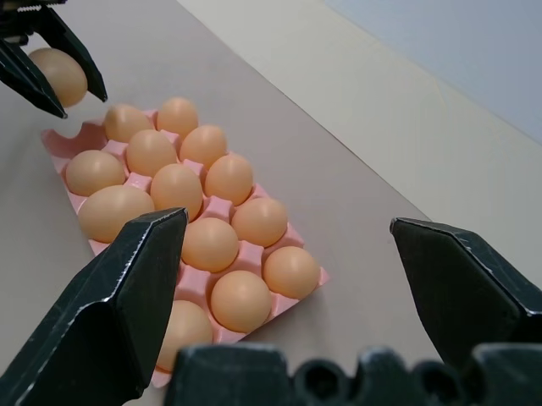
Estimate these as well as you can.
Check which of the surface at (x=293, y=105) and the surface at (x=33, y=72) is farther from the camera.
the surface at (x=293, y=105)
nearer the camera? the surface at (x=229, y=231) or the surface at (x=115, y=284)
the surface at (x=115, y=284)
From where this photo was taken, how far away is the surface at (x=24, y=63)?
20.0 centimeters
What's the depth to the surface at (x=219, y=63)?
48.7 centimeters
What's the depth of the surface at (x=277, y=309) in this frame?
22.0 centimeters
Work out how far the surface at (x=219, y=63) is from the surface at (x=229, y=231).
34.3 centimeters
Measure the surface at (x=277, y=309) to the surface at (x=24, y=63), straight line.
21.9 centimeters
